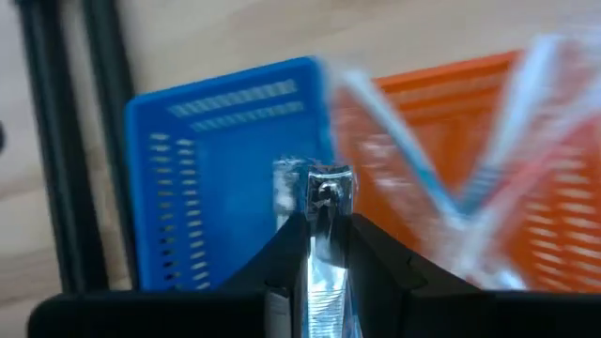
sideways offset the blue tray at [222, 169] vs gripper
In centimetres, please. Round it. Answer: 7 centimeters left
